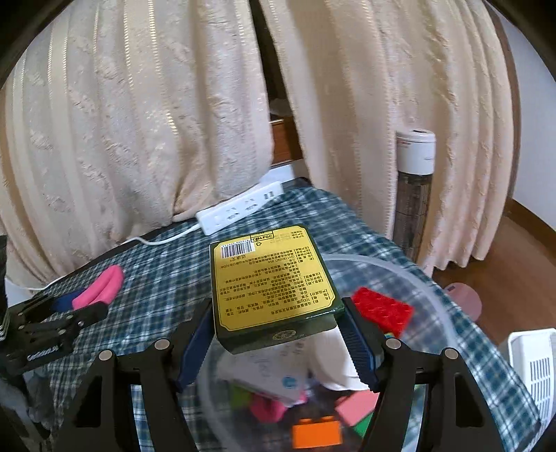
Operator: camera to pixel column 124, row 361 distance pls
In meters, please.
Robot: About 0.060 m.
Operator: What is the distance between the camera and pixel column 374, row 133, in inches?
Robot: About 13.9 in.
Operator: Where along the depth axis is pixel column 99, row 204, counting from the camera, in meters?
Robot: About 0.386 m.
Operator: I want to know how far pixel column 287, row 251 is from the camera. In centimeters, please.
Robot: About 12.2 cm.
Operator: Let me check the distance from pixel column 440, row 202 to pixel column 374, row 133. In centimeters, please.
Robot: About 44.5 cm.
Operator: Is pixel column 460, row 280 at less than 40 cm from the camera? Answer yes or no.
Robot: No.
